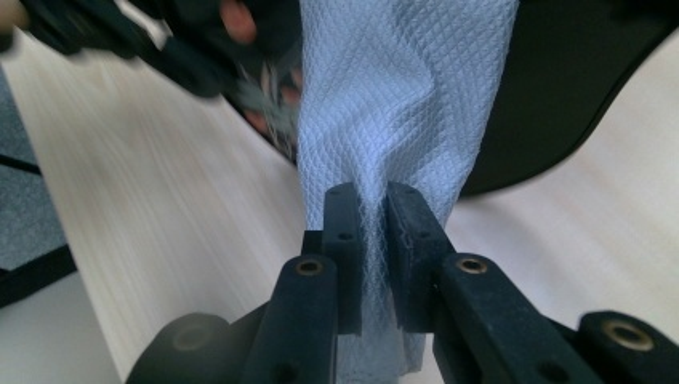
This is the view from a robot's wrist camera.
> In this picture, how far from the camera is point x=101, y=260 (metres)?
I'd estimate 0.238 metres.
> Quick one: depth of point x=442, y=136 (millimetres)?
I'd estimate 98 millimetres.
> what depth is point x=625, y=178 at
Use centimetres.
It's about 21.8 centimetres away.
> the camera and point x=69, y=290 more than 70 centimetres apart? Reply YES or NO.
NO
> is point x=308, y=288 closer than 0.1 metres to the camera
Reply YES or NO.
YES
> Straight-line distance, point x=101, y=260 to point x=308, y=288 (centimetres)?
About 23.8 centimetres.
